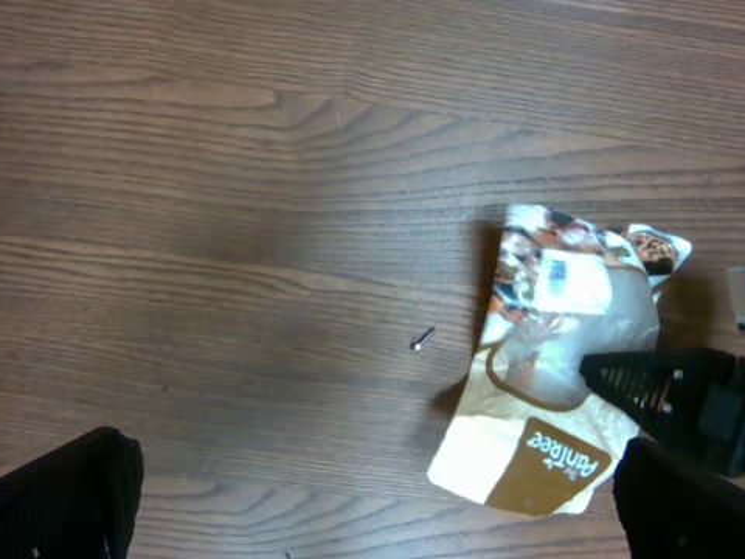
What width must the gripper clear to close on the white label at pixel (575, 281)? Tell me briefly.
Somewhere near 1.9 inches.
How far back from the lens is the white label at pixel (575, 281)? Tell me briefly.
About 12.7 inches from the camera.
